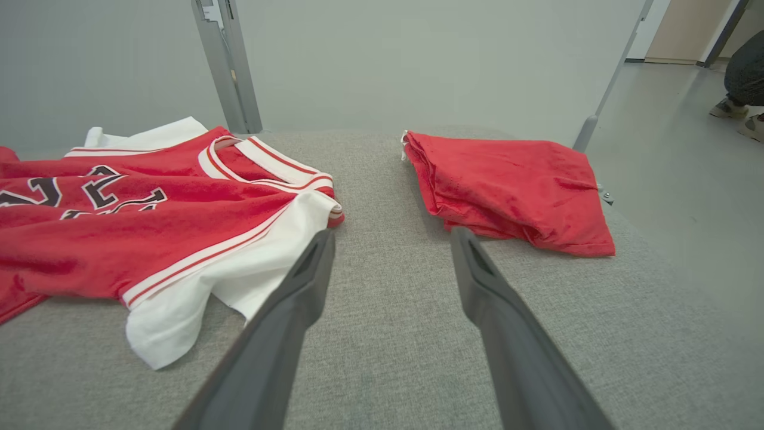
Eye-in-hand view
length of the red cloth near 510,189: 15.7 cm.
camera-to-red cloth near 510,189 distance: 23.1 cm.
